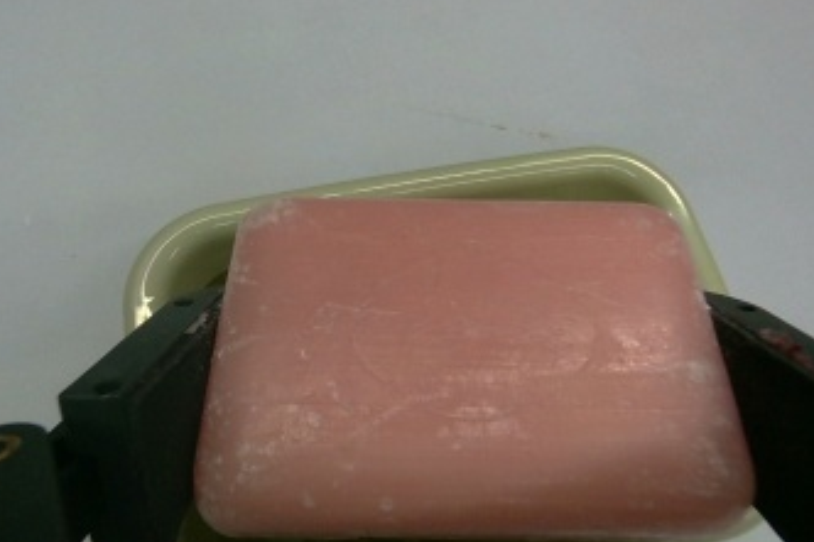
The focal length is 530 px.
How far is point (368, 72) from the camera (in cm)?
16.6
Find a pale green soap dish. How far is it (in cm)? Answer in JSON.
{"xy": [587, 172], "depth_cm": 12.1}
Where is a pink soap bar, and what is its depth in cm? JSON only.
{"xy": [469, 388], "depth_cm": 7.2}
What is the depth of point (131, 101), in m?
0.156
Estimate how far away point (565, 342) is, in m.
0.075
